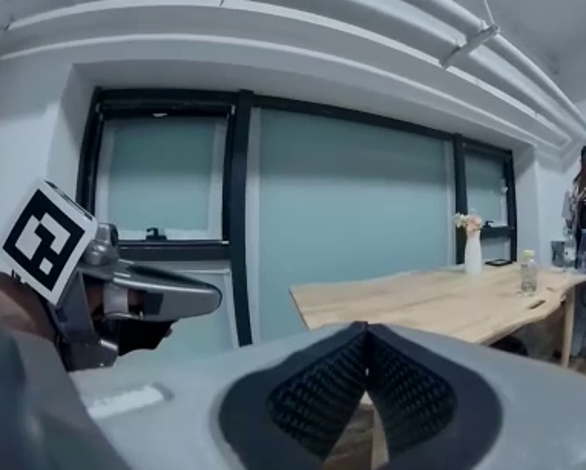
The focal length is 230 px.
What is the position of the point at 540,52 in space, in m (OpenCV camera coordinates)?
(3.207, -2.536, 1.421)

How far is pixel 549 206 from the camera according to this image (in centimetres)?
164.3

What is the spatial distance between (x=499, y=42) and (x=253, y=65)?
4.601ft

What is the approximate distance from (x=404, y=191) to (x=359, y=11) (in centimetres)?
126.0

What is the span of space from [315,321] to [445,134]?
6.323 feet

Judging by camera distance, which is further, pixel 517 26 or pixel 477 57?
pixel 517 26

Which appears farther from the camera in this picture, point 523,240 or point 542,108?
point 523,240

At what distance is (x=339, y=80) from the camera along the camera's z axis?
1.13 metres

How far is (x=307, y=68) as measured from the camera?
1.10 m

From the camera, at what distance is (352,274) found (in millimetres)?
1583

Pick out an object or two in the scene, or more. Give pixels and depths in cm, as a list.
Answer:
- wooden table (436, 297): 78.5 cm
- bottle (526, 271): 59.1 cm
- vase (471, 241): 102.1 cm

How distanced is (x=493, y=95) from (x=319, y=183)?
1.63 m

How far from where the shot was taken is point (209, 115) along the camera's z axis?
1.37m

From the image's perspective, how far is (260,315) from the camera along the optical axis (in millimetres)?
1502

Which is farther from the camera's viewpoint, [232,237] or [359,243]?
[359,243]

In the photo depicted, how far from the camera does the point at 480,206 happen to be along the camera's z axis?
5.979 ft

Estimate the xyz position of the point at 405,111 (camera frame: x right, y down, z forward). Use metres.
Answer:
(0.759, -0.882, 1.369)

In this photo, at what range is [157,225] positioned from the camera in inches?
54.38
